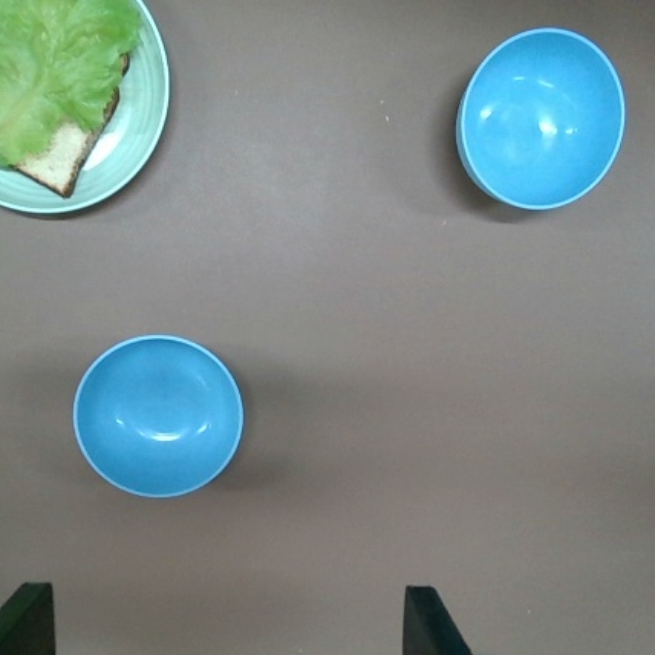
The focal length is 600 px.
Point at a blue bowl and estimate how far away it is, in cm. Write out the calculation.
Location: (542, 110)
Edges: (469, 83), (615, 155)
Size in the image = sqrt((615 - 469)**2 + (155 - 83)**2) = 163 px
Physical size ~ 13.3 cm
Distance = focal length * physical size / size in the image = 600 * 13.3 / 163 = 49.0 cm
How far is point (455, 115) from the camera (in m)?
0.506
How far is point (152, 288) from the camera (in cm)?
51.1
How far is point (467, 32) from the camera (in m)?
0.496
